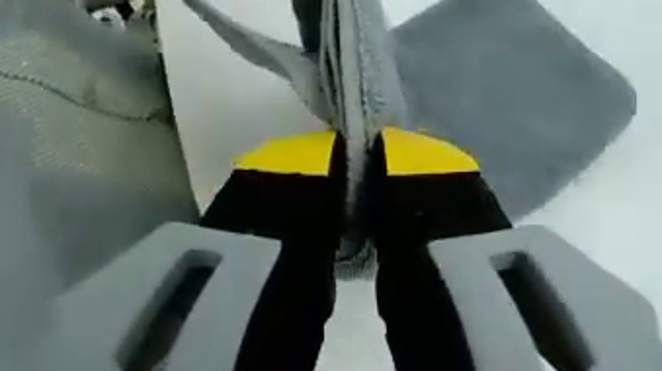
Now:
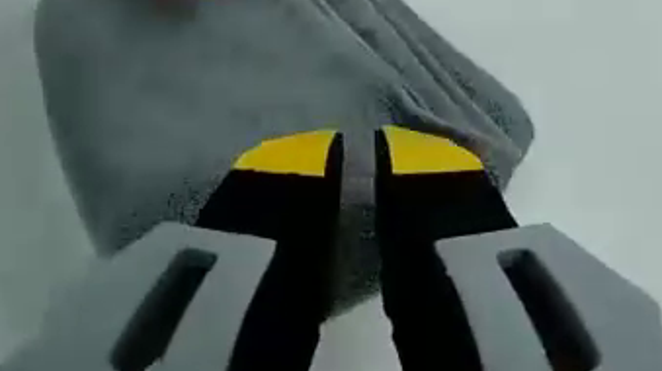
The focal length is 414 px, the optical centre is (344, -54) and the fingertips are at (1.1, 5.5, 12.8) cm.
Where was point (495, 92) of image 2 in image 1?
[607, 86]
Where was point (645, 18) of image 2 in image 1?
out of view
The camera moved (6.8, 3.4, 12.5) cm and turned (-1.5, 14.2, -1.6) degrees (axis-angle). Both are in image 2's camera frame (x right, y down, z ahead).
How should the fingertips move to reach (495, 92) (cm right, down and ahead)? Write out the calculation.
Same point in image 1: (607, 86)
Lens distortion: too large to triangulate
Depth ≈ 17.8 cm
Right of the camera ≈ 7.1 cm
Down from the camera ≈ 6.9 cm
Offset = (right, down, depth) − fingertips = (7.1, 6.9, 17.8) − (1.1, 5.5, 12.8) = (6.0, 1.4, 5.0) cm
Between the fingers? no
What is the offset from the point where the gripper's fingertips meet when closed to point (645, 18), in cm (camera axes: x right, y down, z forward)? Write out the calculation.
Same point in image 1: out of view, so can't triangulate
Depth ≈ 23.5 cm
Right of the camera ≈ 21.4 cm
Down from the camera ≈ 5.1 cm
Offset = (right, down, depth) − fingertips = (21.4, 5.1, 23.5) − (1.1, 5.5, 12.8) = (20.3, -0.4, 10.7) cm
Between the fingers? no
